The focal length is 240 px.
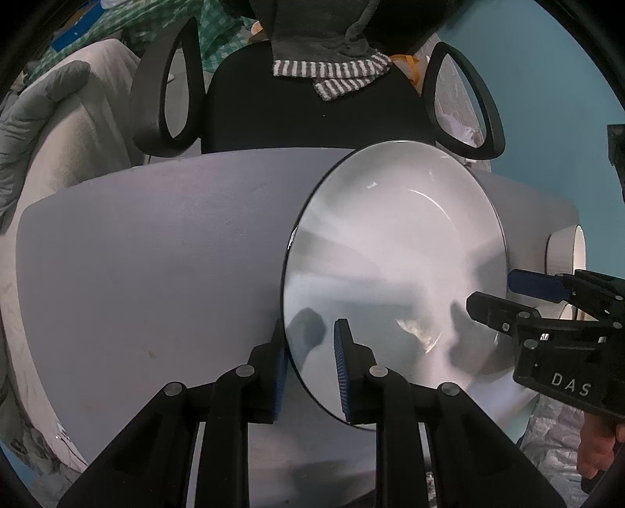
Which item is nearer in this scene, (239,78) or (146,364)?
(146,364)

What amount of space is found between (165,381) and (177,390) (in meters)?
0.110

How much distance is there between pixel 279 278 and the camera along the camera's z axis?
0.153 m

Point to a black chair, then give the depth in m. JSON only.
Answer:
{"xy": [312, 117], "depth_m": 0.376}

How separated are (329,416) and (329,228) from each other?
14.8cm

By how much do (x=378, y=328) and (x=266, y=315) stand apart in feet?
0.233

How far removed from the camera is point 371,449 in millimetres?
176

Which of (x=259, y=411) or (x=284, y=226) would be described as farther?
(x=284, y=226)

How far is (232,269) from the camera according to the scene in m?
0.147

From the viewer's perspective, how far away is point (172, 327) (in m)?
0.140

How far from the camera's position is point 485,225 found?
0.449ft

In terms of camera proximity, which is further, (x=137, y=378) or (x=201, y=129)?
(x=201, y=129)

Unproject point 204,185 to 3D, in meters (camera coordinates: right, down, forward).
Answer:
(-0.069, -0.051, 0.141)

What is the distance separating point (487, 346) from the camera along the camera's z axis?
0.140 meters

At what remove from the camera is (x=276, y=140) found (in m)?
0.367

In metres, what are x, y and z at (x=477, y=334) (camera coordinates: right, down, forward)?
(0.128, 0.055, 0.144)

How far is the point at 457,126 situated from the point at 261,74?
1.850 feet

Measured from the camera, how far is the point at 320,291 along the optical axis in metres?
0.122
